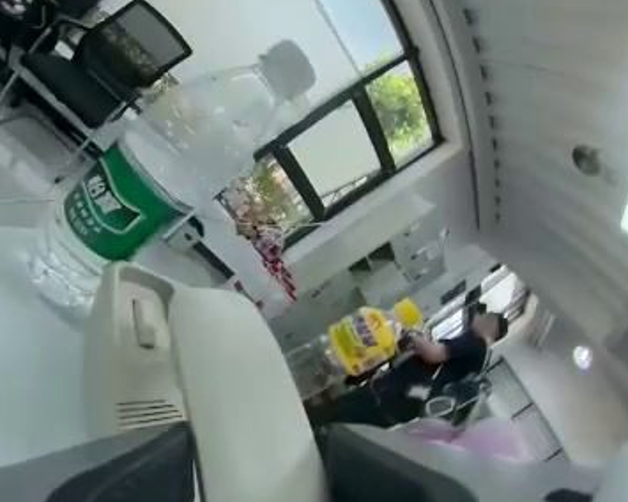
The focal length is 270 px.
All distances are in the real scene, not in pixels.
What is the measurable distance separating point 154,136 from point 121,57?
166.1 cm

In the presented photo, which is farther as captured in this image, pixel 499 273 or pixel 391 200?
pixel 499 273

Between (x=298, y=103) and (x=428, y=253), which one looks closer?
(x=298, y=103)

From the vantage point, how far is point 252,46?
1.808 metres

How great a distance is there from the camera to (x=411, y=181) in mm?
2602

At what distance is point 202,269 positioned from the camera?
1.993m

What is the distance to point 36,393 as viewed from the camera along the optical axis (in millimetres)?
89

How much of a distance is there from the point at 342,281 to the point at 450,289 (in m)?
2.308

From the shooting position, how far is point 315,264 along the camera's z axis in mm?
2406

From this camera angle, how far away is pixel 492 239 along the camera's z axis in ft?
10.518

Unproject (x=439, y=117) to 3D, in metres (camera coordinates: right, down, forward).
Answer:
(1.298, -1.362, 2.599)

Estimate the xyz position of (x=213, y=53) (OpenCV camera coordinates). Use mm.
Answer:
(-681, -1530, 1727)

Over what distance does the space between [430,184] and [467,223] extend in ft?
3.049

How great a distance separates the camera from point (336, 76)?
216.3 cm

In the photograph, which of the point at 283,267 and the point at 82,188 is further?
the point at 283,267

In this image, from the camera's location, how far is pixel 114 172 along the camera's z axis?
116mm

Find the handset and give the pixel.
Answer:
(227, 423)

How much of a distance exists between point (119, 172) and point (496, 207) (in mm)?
3817
